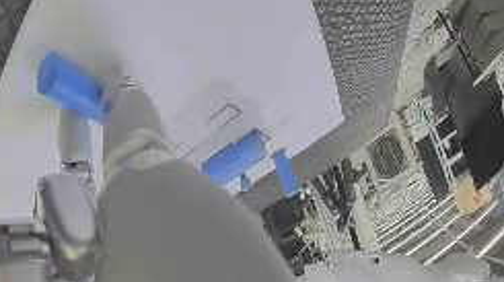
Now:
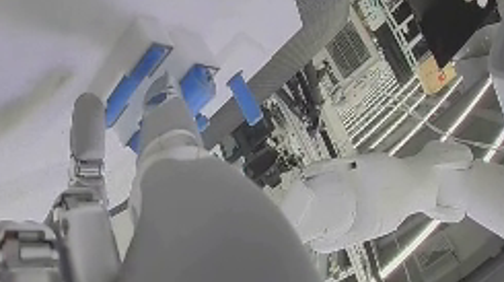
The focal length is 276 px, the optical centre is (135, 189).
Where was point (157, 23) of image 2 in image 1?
[230, 88]
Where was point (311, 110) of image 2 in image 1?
[343, 206]
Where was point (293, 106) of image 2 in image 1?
[326, 197]
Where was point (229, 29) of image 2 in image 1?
[281, 108]
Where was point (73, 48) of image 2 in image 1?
[172, 88]
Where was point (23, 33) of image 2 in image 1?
[147, 66]
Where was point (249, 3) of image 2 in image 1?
[301, 90]
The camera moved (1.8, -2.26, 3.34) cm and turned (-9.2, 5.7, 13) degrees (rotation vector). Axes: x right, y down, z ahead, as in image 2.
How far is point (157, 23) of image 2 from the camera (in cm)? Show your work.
Match in image 1: (230, 88)
Lens distortion: too large to triangulate
Estimated depth ≈ 12.0 cm
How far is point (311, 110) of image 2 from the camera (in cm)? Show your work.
Match in image 1: (343, 206)
Lens distortion: too large to triangulate
Estimated depth ≈ 67.6 cm
